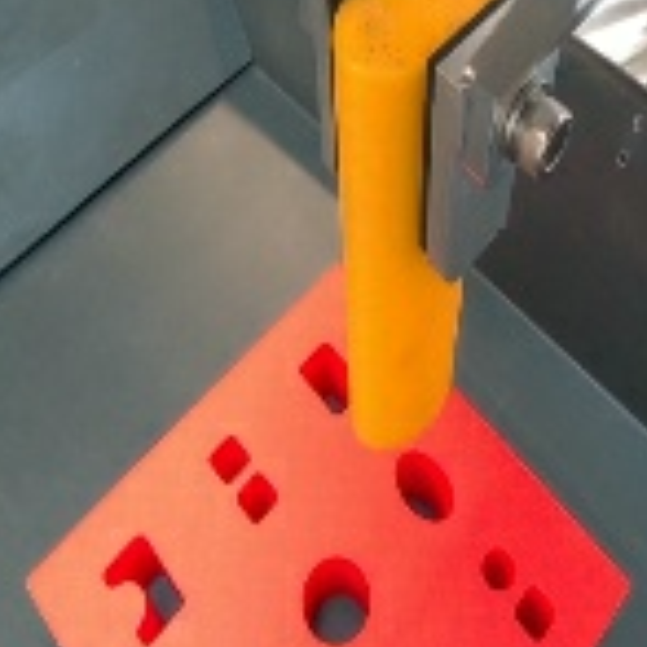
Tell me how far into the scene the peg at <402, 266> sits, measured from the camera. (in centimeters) About 14.8 cm.
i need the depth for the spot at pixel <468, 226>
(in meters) 0.132 m or so.
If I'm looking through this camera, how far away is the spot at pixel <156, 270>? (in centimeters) 51.8 cm or so.
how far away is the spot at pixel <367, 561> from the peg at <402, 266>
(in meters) The distance is about 0.246 m.
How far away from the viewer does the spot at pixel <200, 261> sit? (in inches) Depth: 20.5 in.
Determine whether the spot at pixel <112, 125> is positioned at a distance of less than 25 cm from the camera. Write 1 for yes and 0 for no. 0
